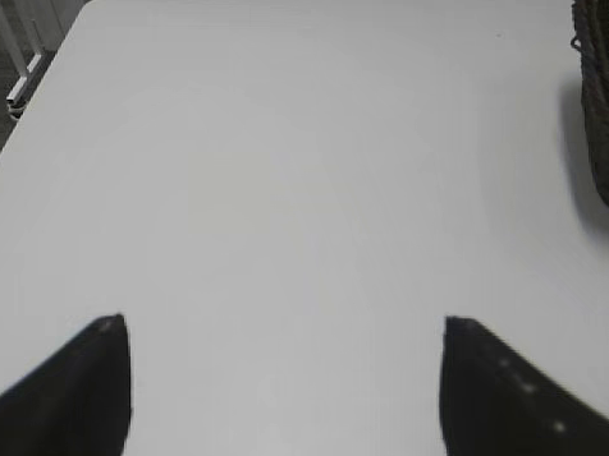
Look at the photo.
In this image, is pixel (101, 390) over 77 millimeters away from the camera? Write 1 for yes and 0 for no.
1

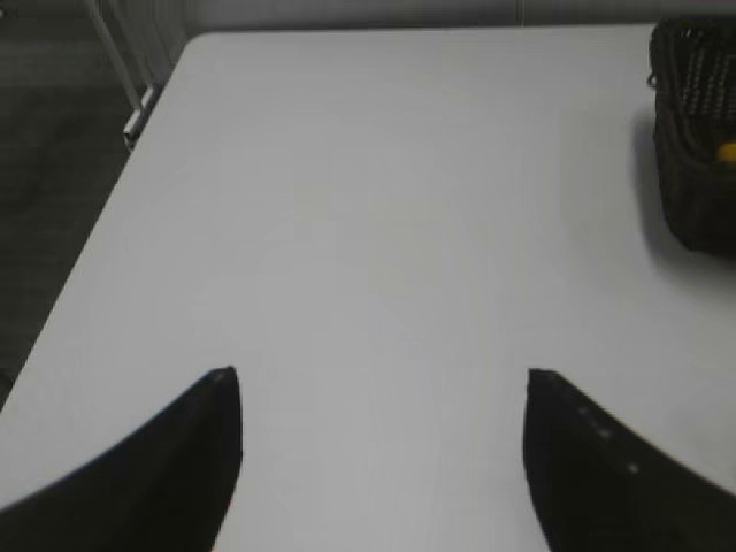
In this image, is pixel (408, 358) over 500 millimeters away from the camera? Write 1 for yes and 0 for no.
0

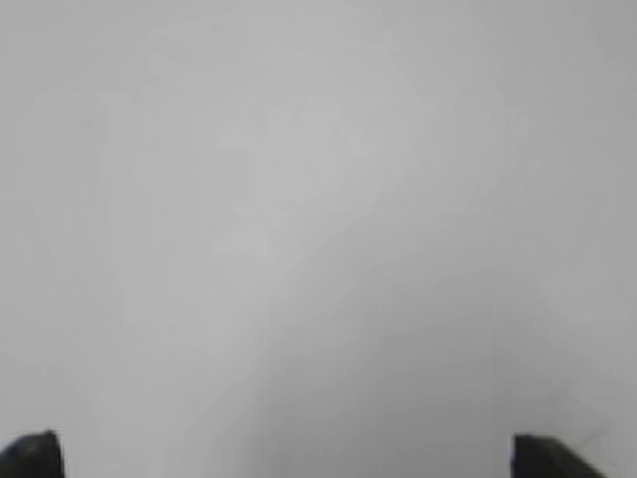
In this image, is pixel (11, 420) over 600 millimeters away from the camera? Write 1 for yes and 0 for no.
0

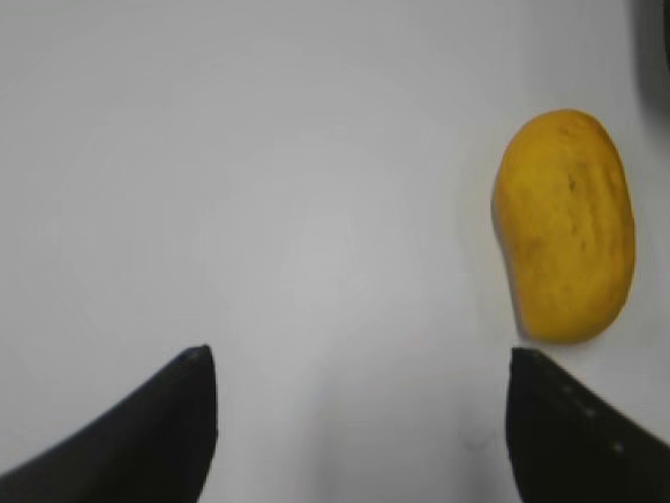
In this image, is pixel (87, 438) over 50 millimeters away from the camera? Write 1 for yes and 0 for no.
1

